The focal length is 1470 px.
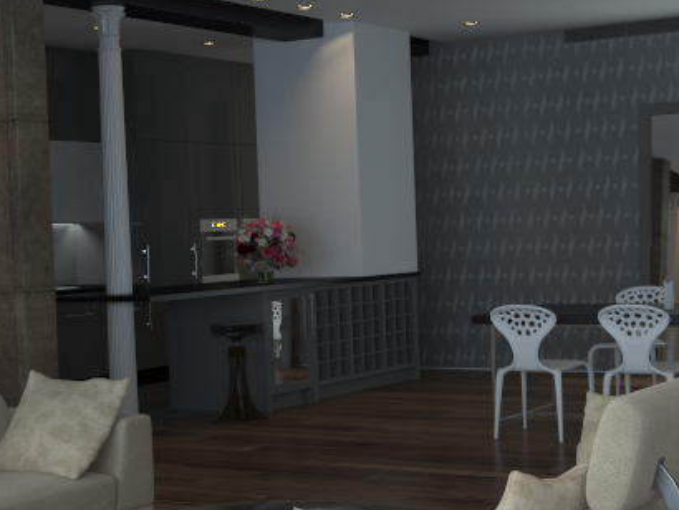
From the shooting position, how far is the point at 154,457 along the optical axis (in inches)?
346

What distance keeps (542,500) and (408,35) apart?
9749mm

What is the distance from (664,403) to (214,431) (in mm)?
6856

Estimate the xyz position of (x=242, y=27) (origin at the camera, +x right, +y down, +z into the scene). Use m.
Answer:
(-0.74, -1.74, 11.23)

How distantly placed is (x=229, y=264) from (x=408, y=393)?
3.12 metres

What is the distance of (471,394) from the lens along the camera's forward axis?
11418mm

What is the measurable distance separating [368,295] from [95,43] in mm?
3227

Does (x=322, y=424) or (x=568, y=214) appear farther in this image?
(x=568, y=214)

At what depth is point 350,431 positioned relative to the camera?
962cm

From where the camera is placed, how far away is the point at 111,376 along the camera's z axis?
32.9ft

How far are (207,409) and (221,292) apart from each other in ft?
4.07

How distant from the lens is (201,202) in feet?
45.3

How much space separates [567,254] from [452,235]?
114 cm

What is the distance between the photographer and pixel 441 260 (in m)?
13.5

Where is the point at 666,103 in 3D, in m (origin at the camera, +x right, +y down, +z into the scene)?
(2.74, -1.27, 12.33)

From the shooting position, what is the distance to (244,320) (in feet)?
35.6

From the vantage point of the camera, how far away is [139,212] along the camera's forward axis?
13063 mm

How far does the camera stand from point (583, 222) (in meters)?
12.8

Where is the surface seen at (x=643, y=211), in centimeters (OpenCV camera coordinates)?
(256, -37, 1239)
